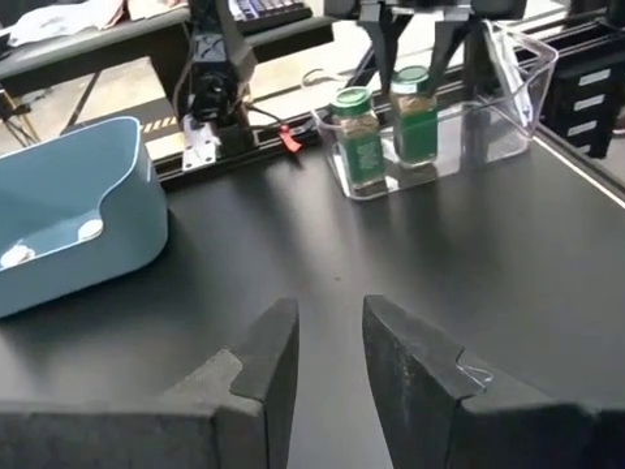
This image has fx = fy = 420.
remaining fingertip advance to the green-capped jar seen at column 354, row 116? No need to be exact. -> 37cm ahead.
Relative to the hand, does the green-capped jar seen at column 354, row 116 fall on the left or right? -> Should be right.
